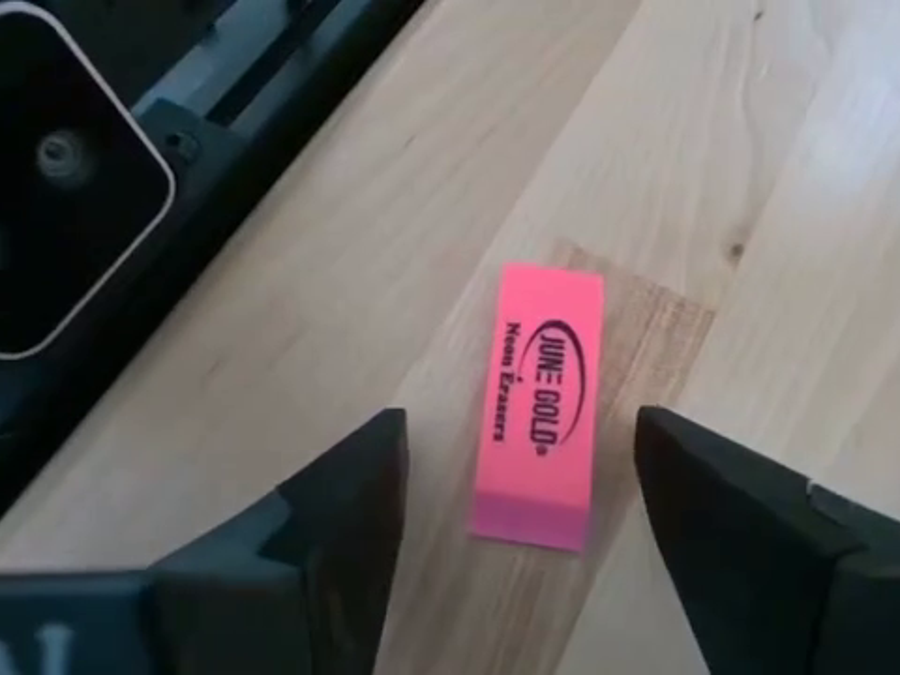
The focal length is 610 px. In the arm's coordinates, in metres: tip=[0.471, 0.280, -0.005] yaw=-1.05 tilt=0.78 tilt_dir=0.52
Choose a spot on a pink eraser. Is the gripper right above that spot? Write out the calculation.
Pink eraser: at (544, 402)
Going straight down, the gripper lands at: (531, 440)
Error right in the image: about 0.002 m
Error up in the image: about 0.006 m
Image right, in the arm's axes = (cos(yaw), sin(yaw)) = (cos(-1.05), sin(-1.05)) = (0.498, -0.867)
Image up, in the arm's axes = (-sin(yaw), cos(yaw)) = (0.867, 0.498)
Move = error right * image right + error up * image up = 0.002 * (0.498, -0.867) + 0.006 * (0.867, 0.498) = (0.006, 0.001) m
New position = tip + move = (0.471, 0.280) + (0.006, 0.001) = (0.477, 0.281) m
Distance to move = sqrt(0.006^2 + 0.001^2) = 0.006 m
Lined up (within 0.02 m)? 0.006 < 0.02, so yes
